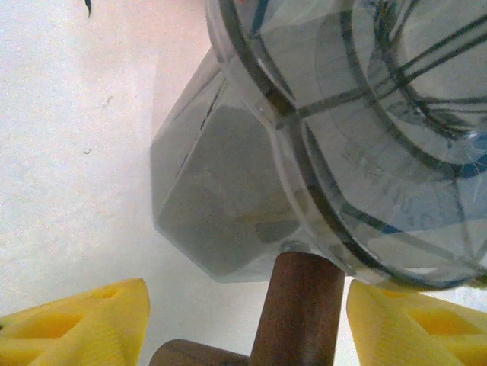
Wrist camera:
Operator: Fingertips to the brown wooden handle @ (300, 306), what's the distance? Tell me briefly.
Robot: 2.5 centimeters from the fingertips.
